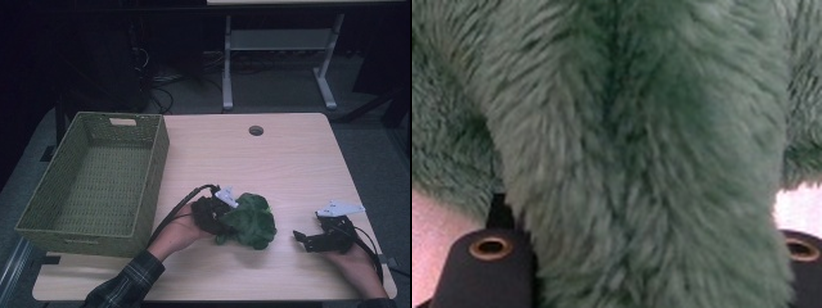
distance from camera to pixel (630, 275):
68 millimeters
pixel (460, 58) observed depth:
78 millimeters
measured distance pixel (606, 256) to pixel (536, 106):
22 millimeters
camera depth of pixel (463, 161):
91 millimeters
